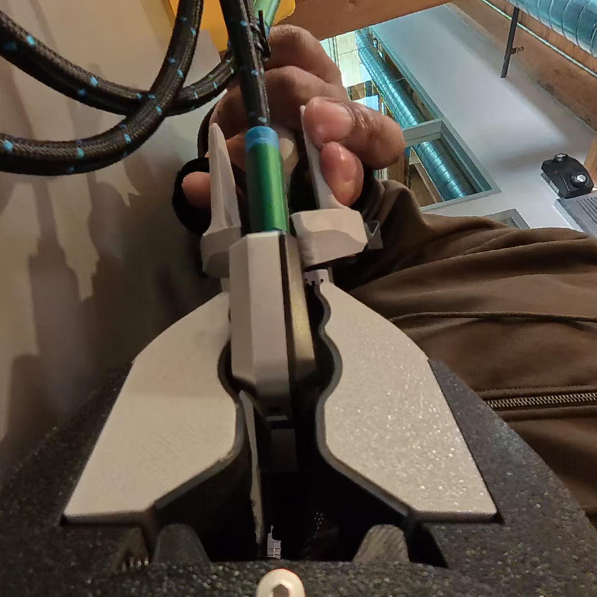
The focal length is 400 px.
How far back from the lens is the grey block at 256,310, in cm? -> 8.7 centimeters.
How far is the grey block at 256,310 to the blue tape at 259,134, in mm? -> 47 millimeters.
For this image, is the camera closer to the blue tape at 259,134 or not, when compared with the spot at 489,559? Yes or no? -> No.
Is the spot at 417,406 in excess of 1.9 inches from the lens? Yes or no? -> Yes.
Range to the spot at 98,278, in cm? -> 13.7 centimeters.
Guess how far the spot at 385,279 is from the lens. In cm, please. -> 39.1 centimeters.
